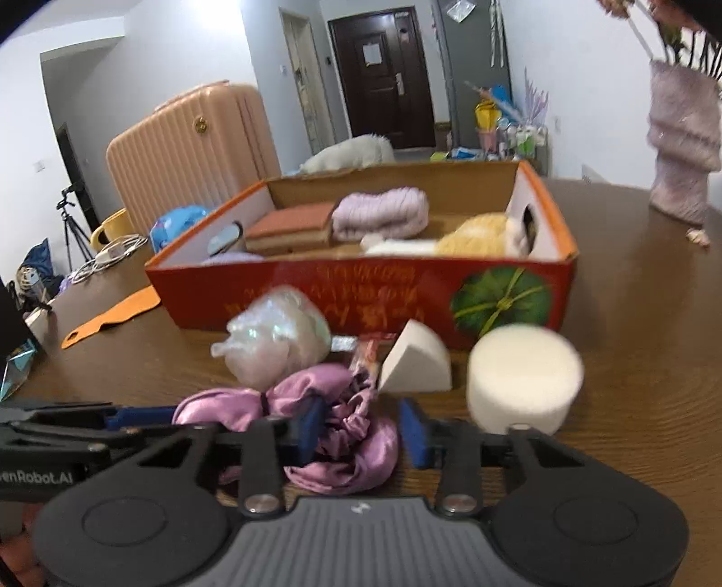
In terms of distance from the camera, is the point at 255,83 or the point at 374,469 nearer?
the point at 374,469

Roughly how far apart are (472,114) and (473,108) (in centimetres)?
6.4

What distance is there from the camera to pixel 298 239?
349 mm

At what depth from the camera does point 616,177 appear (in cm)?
81.5

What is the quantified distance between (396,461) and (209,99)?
0.510 m

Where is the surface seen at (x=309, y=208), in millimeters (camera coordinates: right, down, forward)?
(-63, -140, 381)

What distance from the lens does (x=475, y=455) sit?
7.6 cm

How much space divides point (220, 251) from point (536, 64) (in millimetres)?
2118

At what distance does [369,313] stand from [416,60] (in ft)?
15.222

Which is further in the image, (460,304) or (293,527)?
(460,304)

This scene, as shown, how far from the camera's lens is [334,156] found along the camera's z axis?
258.0 cm

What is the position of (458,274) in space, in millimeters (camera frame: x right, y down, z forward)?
(50, -27, 170)

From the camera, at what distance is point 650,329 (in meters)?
0.184

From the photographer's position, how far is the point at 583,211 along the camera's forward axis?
1.136 feet

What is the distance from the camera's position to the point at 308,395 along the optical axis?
0.447ft

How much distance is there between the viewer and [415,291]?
0.607 ft

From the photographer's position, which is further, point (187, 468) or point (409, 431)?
point (409, 431)
